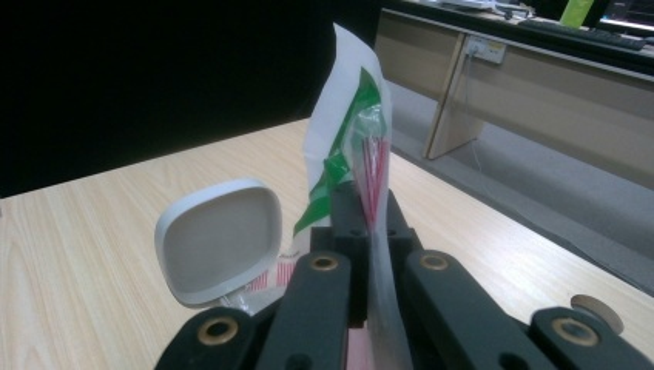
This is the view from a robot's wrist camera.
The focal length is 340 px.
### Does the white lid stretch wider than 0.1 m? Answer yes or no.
No

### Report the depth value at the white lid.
0.190 m

